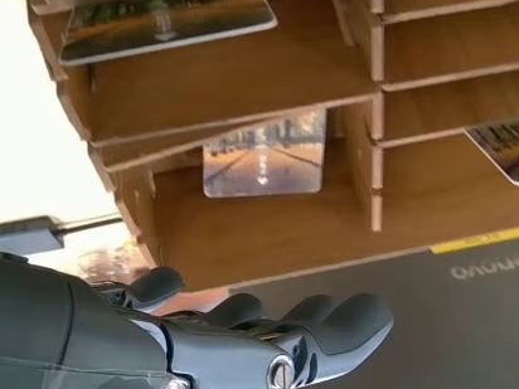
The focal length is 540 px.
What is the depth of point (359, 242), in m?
0.252
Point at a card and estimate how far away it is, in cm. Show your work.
Location: (266, 159)
Edges: (204, 157), (324, 151)
Apparent size = √((324 - 204)² + (157 - 151)²) = 120 px
Real size ≈ 5.6 cm
Depth = focal length × real size / apparent size = 540 × 5.6 / 120 = 25.2 cm
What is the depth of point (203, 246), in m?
0.256
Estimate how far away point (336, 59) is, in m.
0.206
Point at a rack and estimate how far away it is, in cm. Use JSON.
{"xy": [421, 44], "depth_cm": 20.7}
